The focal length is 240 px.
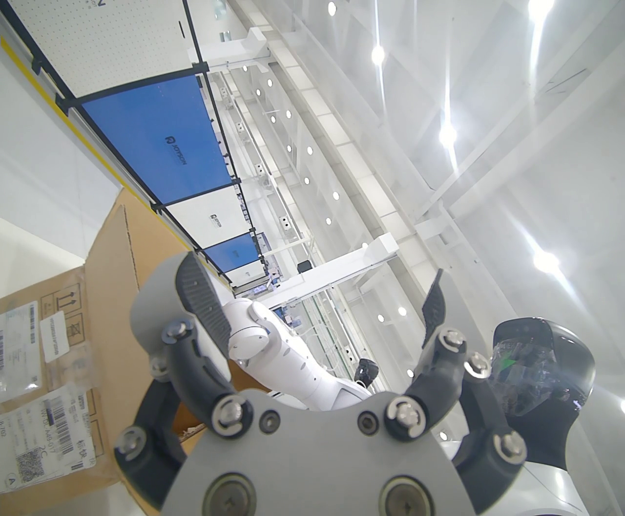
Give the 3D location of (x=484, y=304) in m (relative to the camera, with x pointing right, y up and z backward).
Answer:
(3.569, -0.994, -4.940)

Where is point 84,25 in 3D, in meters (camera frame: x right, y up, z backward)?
(-1.595, 1.587, -1.340)

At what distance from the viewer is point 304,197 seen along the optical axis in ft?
29.092

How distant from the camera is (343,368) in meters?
7.806

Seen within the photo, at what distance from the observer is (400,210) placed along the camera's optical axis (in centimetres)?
617.8

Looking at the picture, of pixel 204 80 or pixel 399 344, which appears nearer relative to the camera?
pixel 204 80

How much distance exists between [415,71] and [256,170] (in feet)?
17.380

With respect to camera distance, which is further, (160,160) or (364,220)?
(364,220)

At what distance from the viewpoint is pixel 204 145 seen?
2.542 meters

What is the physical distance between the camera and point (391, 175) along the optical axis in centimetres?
603.4

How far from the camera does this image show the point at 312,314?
826.7 centimetres

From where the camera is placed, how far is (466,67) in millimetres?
3825

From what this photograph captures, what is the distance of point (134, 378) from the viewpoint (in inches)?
7.19

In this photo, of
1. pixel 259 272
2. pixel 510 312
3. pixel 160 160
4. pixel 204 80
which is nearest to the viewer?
pixel 204 80

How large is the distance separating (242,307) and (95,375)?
24.7 centimetres

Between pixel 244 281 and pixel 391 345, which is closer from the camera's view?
pixel 244 281

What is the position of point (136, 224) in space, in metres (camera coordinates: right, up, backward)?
(-0.283, 0.053, -0.350)

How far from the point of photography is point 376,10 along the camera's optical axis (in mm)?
4471

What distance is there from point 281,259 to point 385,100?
515.5 centimetres

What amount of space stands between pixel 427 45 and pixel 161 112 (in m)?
4.949

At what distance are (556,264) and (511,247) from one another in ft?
2.497

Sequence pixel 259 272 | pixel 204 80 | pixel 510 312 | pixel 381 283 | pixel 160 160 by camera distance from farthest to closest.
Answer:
pixel 381 283
pixel 259 272
pixel 510 312
pixel 160 160
pixel 204 80

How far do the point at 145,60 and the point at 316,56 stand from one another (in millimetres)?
6668
